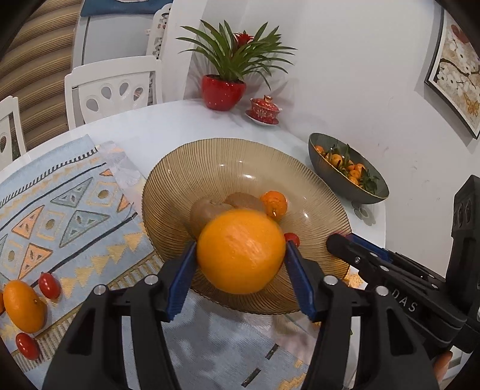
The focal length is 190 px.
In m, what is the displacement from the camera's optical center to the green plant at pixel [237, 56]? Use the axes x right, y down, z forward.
-0.009, -0.428, 0.438
